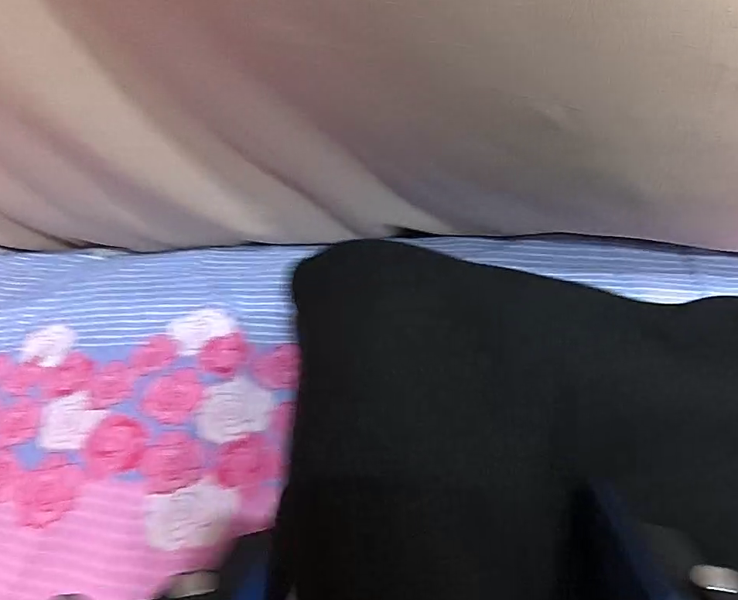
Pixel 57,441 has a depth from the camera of 17.7 cm.
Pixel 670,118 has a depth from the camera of 20.6 cm.
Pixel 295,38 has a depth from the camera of 20.3 cm.
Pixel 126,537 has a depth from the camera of 14.2 cm.
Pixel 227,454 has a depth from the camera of 17.8 cm.
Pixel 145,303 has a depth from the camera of 27.1 cm.
